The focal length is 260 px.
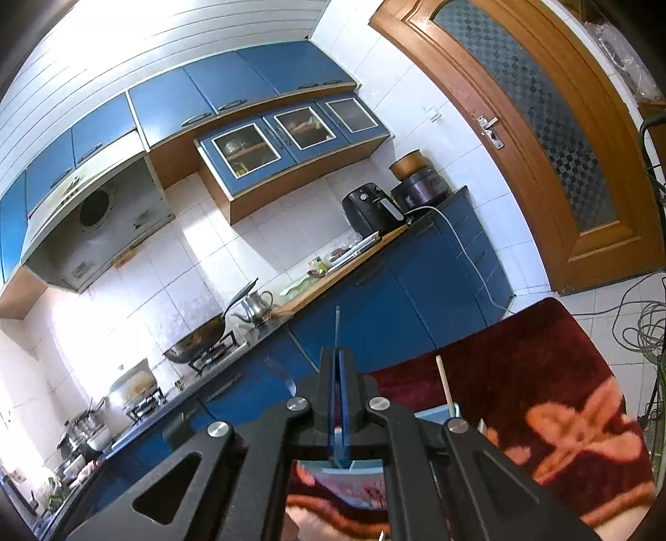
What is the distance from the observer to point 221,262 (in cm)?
122.9

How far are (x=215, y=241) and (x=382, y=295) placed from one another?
89.3 cm

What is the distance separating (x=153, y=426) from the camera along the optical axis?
597 millimetres

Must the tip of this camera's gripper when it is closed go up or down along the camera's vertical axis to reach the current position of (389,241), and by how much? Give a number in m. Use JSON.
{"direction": "up", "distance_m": 0.218}

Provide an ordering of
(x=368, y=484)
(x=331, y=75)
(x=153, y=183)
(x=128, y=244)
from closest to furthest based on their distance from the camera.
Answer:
(x=368, y=484)
(x=153, y=183)
(x=128, y=244)
(x=331, y=75)

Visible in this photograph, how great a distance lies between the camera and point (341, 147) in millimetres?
1228

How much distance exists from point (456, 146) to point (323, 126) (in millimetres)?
750

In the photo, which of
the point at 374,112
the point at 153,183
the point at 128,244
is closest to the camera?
the point at 153,183

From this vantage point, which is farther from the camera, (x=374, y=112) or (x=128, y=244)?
(x=374, y=112)

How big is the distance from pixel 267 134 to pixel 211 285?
0.815 m

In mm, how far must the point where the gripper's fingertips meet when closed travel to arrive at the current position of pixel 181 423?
152

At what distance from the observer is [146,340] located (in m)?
1.019

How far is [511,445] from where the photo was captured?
198 mm

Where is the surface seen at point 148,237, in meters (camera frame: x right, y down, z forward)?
(-0.992, -0.274, 1.084)

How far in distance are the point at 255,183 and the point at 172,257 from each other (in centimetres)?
58.7

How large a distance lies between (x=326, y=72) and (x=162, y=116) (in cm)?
103.4

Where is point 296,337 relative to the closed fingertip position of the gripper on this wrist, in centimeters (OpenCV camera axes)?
(-12.2, 12.2, 69.3)

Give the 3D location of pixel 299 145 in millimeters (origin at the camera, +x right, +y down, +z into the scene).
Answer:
(-171, -727, 1137)

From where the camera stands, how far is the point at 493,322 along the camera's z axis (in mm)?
1239

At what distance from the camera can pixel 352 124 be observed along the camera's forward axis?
4.220ft

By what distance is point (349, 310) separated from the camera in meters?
0.905

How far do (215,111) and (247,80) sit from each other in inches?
12.16

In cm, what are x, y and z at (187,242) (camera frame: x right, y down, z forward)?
(-76.7, -24.3, 117.2)

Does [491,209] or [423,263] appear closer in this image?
[423,263]

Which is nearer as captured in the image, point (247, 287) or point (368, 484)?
point (368, 484)

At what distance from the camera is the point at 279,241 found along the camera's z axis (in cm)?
135.8

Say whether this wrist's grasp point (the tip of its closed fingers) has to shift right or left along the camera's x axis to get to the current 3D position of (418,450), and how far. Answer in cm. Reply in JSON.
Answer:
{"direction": "right", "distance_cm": 2.2}
